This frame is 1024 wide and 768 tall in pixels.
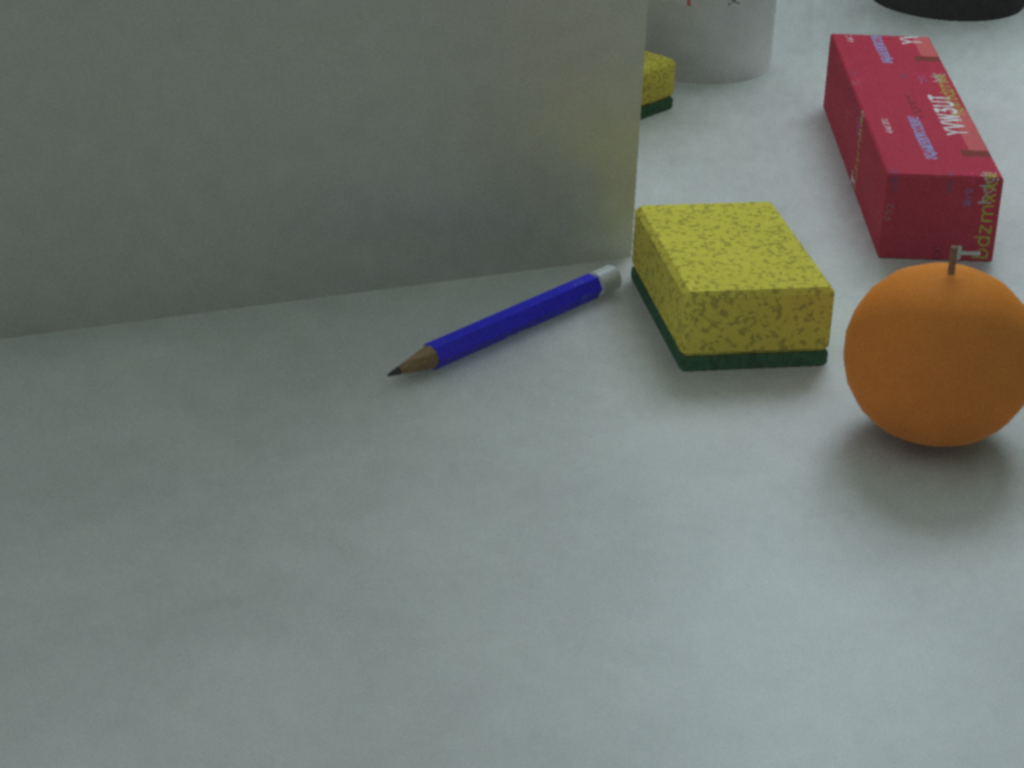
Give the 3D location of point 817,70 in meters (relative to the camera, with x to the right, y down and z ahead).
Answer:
(0.157, -0.161, 1.187)

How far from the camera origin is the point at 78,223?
2.815ft

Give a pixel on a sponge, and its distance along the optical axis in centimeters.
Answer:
(731, 286), 85.5 centimeters

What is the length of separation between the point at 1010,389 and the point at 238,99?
302mm

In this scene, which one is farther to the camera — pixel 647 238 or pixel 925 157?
pixel 925 157

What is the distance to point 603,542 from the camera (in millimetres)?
747

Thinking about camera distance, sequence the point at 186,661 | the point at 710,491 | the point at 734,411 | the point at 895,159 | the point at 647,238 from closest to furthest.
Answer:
the point at 186,661, the point at 710,491, the point at 734,411, the point at 647,238, the point at 895,159

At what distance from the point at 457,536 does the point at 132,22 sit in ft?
0.763

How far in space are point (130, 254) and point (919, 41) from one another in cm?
43.3

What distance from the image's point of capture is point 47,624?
2.267 feet

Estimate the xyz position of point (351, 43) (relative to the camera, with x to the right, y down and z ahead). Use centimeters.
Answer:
(-6.1, -12.8, 86.9)

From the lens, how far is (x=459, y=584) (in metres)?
0.720

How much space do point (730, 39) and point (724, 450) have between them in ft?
1.308

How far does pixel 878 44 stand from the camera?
1.106 meters

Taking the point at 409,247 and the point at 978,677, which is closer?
the point at 978,677

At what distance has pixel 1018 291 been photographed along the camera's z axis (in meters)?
0.942

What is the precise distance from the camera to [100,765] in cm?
62.9

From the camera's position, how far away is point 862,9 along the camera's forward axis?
128.6cm

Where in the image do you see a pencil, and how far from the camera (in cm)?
[511,321], 87.8 cm
